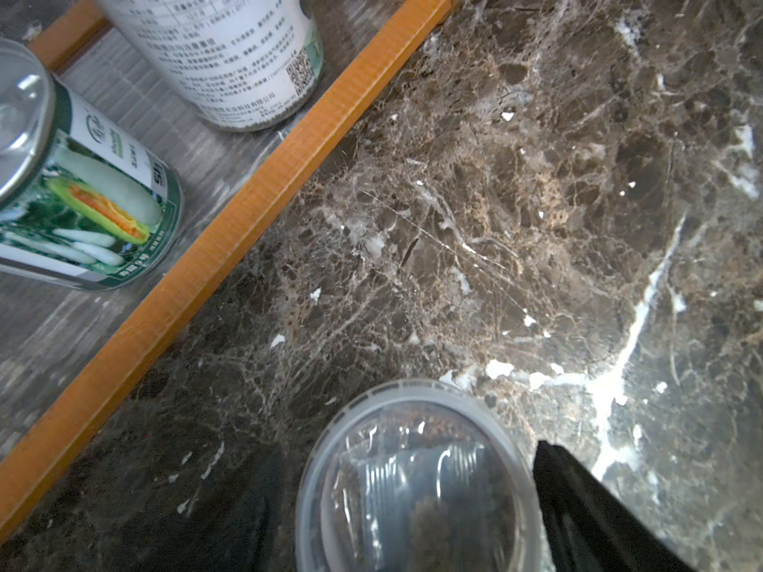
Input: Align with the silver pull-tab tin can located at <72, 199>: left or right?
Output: left
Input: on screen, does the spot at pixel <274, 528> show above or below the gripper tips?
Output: below
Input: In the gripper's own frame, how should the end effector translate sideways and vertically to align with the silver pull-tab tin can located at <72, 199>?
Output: left 12.3 centimetres, up 5.9 centimetres
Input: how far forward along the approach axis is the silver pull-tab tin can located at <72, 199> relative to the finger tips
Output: approx. 5.4 centimetres
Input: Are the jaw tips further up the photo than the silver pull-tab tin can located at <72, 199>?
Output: no
